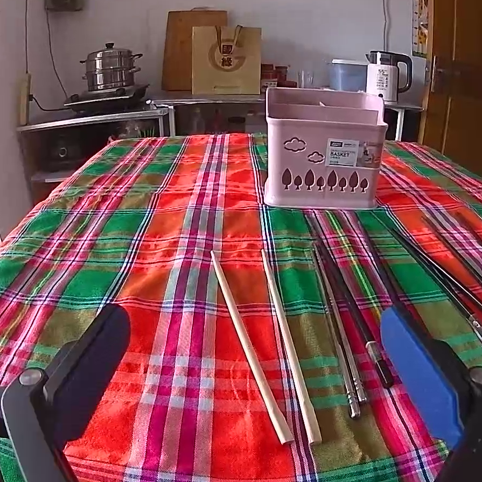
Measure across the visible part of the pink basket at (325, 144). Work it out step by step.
Real span ~ 13.8 cm
Edge pixels: (268, 147), (382, 150)
Apparent span = sqrt((382 - 268)**2 + (150 - 147)**2) = 114 px
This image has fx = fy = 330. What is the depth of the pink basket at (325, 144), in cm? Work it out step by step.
Depth = focal length * real span / apparent span = 330 * 13.8 / 114 = 39.9 cm
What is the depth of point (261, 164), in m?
0.553
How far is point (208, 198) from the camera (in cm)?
41.7
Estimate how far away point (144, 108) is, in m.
1.249
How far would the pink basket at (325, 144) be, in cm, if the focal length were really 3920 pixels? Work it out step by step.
Depth = focal length * real span / apparent span = 3920 * 13.8 / 114 = 474.5 cm
